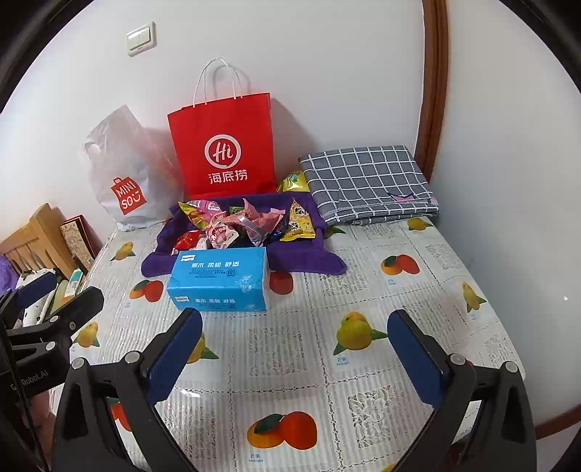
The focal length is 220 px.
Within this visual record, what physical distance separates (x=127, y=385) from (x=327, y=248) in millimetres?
400

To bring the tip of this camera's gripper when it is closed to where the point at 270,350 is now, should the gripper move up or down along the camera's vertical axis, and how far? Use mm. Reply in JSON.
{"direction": "down", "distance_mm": 105}

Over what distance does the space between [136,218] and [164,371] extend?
0.569m

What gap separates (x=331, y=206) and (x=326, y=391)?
363mm

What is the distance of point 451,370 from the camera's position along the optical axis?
5.7 centimetres

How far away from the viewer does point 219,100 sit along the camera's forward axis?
393 millimetres

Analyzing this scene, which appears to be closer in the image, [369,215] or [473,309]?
[473,309]

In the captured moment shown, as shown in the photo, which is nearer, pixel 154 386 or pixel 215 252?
pixel 154 386

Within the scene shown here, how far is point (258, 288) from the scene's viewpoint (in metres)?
0.299

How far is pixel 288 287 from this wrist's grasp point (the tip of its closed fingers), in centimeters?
23.8

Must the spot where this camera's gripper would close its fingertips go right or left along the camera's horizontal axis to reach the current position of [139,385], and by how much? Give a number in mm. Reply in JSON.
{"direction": "left", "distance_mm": 52}

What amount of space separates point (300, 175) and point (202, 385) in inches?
19.93

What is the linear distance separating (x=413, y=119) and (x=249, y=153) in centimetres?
50.1

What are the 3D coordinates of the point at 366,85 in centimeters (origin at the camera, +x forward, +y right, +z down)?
(46.5, 19.2, -43.4)

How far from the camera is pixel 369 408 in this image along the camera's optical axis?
214 millimetres

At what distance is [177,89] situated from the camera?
0.406m

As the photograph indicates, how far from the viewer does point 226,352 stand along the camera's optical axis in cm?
27.8

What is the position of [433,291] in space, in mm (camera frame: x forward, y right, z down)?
(340, 245, 78)

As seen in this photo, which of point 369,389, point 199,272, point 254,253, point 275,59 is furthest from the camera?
point 275,59

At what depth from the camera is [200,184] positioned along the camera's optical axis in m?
0.500

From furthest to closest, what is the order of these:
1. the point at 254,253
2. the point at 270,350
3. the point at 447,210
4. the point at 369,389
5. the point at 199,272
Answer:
the point at 447,210 > the point at 254,253 > the point at 199,272 > the point at 270,350 > the point at 369,389

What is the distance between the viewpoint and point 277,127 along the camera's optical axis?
53.2 centimetres

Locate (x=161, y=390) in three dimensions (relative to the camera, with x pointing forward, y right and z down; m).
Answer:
(0.060, -0.051, 0.054)

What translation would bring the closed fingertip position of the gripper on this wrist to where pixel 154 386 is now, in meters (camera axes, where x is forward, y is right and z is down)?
(-0.072, -0.052, 0.013)

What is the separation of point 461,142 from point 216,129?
62.4 centimetres

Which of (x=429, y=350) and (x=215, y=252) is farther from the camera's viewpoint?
(x=215, y=252)

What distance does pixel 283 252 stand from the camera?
1.231 feet
